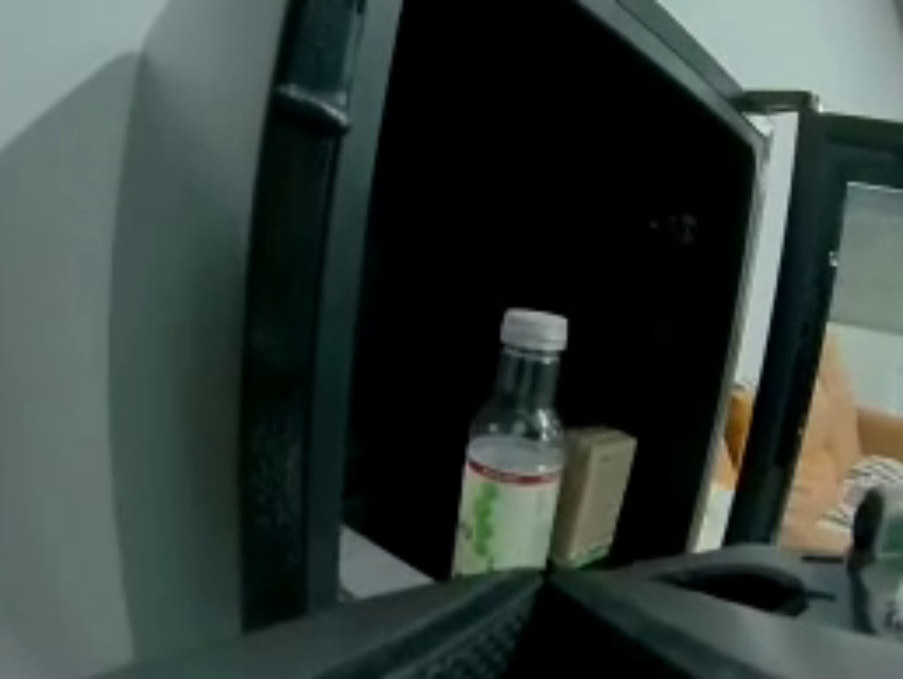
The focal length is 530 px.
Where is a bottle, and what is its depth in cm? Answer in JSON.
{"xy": [509, 488], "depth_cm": 31.1}
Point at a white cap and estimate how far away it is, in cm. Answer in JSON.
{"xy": [533, 330], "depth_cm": 31.9}
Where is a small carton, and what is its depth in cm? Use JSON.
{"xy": [603, 456], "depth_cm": 38.6}
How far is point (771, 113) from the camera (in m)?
0.372
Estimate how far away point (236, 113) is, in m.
0.144
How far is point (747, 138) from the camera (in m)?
0.364
